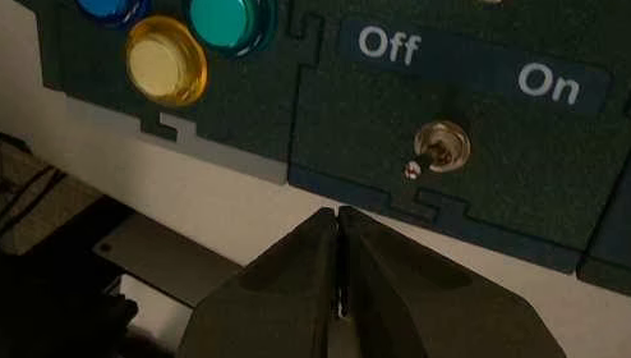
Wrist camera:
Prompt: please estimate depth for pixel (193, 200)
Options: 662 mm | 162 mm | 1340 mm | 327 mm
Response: 327 mm

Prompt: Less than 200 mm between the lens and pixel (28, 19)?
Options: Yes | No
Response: No

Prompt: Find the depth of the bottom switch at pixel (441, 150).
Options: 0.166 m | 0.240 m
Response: 0.166 m

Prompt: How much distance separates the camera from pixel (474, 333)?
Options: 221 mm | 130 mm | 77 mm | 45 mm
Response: 77 mm

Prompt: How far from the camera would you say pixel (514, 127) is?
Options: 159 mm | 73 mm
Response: 159 mm

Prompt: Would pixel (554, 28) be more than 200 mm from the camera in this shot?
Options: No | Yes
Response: No

